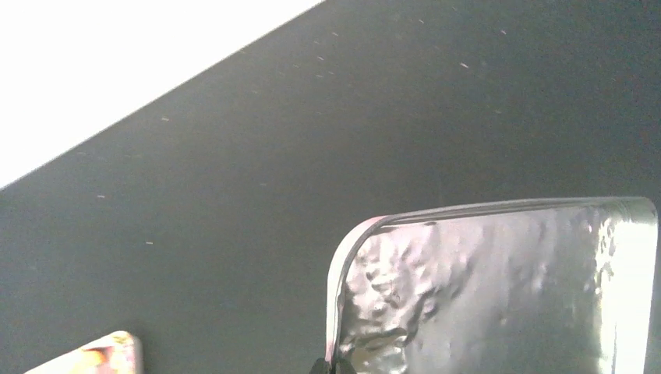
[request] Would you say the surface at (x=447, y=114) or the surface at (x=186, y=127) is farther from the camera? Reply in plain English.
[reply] The more distant is the surface at (x=186, y=127).
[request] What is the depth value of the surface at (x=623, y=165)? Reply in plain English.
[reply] Roughly 23.8 centimetres from the viewpoint.
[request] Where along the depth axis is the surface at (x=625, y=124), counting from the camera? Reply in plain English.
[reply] The surface at (x=625, y=124) sits about 24.5 centimetres away.
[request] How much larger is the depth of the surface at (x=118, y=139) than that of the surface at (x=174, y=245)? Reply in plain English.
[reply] Something like 12.3 centimetres.
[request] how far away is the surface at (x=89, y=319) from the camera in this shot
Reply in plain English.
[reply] About 43.5 centimetres.
